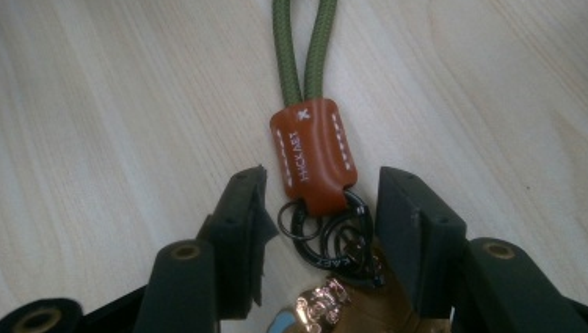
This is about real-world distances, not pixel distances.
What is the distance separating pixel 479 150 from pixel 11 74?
0.198 metres

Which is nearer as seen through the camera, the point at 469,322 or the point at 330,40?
the point at 469,322

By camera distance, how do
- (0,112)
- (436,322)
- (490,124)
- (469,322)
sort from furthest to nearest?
(0,112)
(490,124)
(436,322)
(469,322)

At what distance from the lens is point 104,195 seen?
0.134m

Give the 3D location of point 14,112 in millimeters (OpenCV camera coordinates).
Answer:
(-122, -24, 146)

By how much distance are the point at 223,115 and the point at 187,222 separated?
0.044m

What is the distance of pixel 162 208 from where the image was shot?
13.0cm

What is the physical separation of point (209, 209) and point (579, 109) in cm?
13.8

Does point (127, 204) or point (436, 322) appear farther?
point (127, 204)

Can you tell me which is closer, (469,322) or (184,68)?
(469,322)

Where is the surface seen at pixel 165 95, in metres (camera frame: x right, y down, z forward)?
(-0.053, -0.029, 0.140)

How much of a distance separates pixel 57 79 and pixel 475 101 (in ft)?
0.567

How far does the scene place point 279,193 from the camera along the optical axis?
4.95 inches

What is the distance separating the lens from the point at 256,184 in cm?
9.2

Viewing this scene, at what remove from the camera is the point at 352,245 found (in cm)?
11.1

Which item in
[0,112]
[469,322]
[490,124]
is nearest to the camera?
[469,322]

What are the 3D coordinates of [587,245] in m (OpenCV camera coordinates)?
(0.096, 0.026, 0.112)

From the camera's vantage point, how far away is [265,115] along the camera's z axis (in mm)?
133

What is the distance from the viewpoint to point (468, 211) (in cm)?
11.8

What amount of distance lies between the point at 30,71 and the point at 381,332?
0.178 meters

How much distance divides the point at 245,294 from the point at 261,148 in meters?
0.067

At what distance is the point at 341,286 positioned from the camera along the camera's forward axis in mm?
110

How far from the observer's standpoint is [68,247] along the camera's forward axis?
0.429 feet
